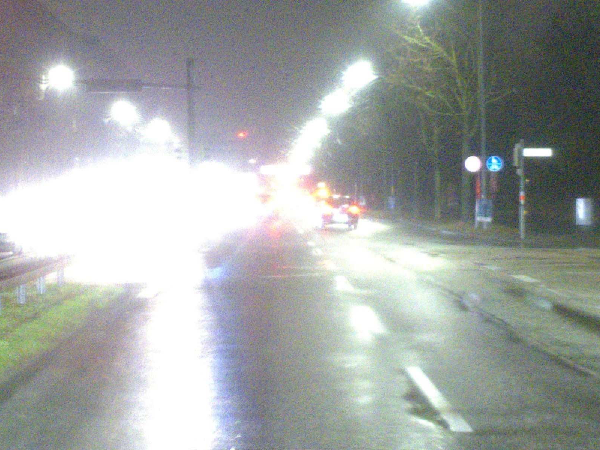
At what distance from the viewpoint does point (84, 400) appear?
982cm

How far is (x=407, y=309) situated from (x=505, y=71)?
140 ft

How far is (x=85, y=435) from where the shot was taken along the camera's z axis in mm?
8467

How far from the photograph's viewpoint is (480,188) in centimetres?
5293

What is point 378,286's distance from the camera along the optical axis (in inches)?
827

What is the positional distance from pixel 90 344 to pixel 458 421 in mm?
5352

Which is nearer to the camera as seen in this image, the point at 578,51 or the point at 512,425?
the point at 512,425

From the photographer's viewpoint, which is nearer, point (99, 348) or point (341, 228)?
point (99, 348)

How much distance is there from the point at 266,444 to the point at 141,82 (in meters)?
38.3

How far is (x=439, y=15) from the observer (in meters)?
58.7

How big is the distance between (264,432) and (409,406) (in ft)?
5.20

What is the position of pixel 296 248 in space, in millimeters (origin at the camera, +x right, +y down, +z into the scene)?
(-121, 774, 42322)

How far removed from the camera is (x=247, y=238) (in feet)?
139

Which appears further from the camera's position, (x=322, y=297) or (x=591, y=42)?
(x=591, y=42)

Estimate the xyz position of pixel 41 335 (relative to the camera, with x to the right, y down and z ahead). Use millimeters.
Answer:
(-2472, 1046, 12273)

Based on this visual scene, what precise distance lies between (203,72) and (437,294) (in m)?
26.7

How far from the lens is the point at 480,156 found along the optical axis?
5294 centimetres

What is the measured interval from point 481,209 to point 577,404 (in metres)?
43.5

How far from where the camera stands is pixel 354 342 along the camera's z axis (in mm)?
13689

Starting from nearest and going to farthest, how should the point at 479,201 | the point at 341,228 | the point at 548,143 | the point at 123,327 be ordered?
the point at 123,327, the point at 548,143, the point at 479,201, the point at 341,228

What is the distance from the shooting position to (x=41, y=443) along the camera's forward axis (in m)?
8.18

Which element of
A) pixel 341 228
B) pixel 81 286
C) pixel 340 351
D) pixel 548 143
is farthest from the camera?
pixel 341 228

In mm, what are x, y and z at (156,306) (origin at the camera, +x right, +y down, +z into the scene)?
(-1946, 1100, 17425)
